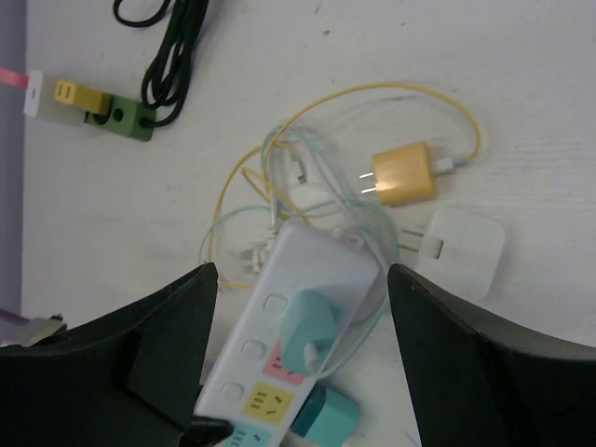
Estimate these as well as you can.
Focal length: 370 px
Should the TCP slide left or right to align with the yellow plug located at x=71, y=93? left
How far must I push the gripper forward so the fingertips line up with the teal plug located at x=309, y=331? 1.8 cm
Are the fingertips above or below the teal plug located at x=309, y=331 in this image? above
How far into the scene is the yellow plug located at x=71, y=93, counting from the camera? 41.1 cm
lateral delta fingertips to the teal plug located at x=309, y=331 right: 0.4 cm
